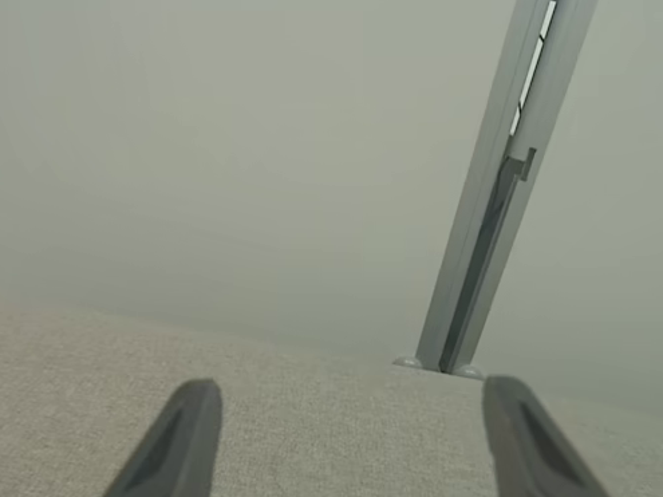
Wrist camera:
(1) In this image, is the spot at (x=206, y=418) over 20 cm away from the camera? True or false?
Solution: false
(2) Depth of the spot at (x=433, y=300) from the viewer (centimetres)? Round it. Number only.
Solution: 74
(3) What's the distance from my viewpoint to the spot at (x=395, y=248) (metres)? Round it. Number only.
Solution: 0.72
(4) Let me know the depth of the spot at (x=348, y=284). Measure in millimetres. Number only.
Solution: 734
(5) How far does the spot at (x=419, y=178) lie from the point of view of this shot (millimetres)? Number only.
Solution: 696
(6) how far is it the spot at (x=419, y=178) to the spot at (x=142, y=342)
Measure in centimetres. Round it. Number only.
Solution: 37
